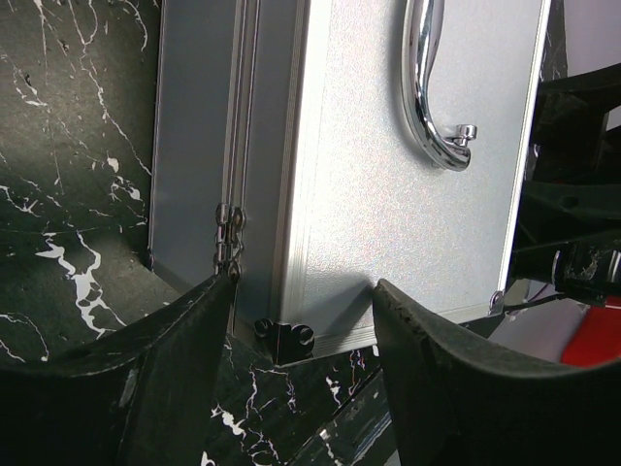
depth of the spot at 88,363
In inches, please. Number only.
2.5
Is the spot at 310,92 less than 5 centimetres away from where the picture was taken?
No.
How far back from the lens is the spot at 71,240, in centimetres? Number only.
22.3
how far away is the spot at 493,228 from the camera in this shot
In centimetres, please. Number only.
19.4
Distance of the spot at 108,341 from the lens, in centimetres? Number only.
8.3
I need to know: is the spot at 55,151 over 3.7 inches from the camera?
Yes.
